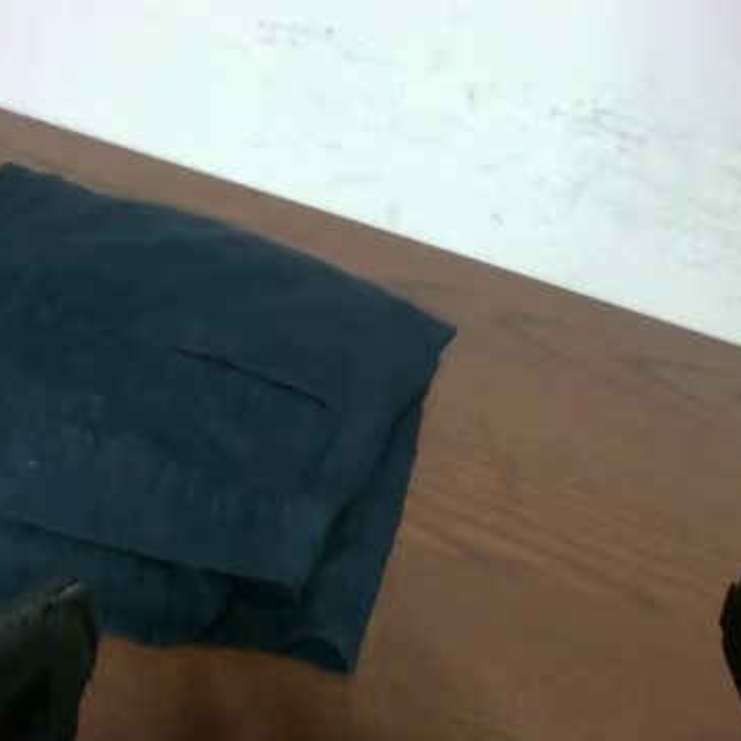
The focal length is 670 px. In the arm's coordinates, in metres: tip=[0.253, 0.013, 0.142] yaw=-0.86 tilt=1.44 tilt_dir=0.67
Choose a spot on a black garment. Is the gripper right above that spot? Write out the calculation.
Black garment: at (93, 394)
Spot straight below the gripper: below the picture
Error right in the picture ≈ -0.100 m
Error up in the picture ≈ 0.158 m
Picture right, in the arm's axes = (cos(yaw), sin(yaw)) = (cos(-0.86), sin(-0.86)) = (0.652, -0.758)
Picture up, in the arm's axes = (-sin(yaw), cos(yaw)) = (0.758, 0.652)
Move = error right × picture right + error up × picture up = -0.100 × (0.652, -0.758) + 0.158 × (0.758, 0.652) = (0.055, 0.179) m
Target = tip + move = (0.253, 0.013) + (0.055, 0.179) = (0.308, 0.192) m
Length of the move = √(0.055² + 0.179²) = 0.187 m
Lined up (within 0.02 m)? 0.187 ≥ 0.02, so no
